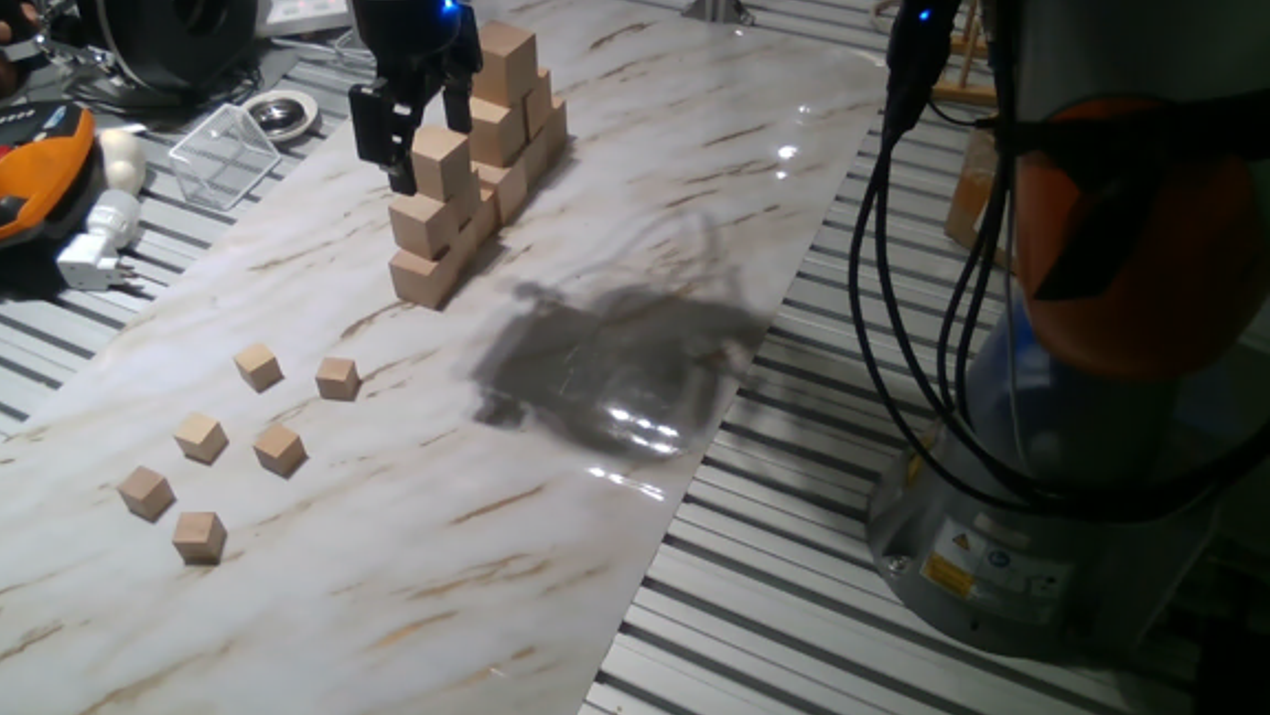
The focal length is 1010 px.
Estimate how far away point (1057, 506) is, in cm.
66.1
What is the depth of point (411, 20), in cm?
71.4
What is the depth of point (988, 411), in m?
0.679
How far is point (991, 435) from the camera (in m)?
0.674
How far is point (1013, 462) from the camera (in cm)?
66.5
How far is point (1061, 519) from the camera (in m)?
0.667
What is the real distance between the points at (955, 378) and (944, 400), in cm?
1.7
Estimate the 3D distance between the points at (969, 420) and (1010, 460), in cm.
3.8
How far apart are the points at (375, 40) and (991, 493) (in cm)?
53.3
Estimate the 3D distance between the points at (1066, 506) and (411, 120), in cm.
53.3
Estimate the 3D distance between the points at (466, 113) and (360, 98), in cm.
13.5
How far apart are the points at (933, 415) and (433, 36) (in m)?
0.449
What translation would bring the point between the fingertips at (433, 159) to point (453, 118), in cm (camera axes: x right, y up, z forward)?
1.5, 3.9, 1.7
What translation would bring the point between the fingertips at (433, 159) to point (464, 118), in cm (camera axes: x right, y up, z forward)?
2.5, 3.8, 1.1
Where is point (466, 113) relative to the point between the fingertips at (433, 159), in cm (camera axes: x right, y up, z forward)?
2.7, 4.0, 0.6
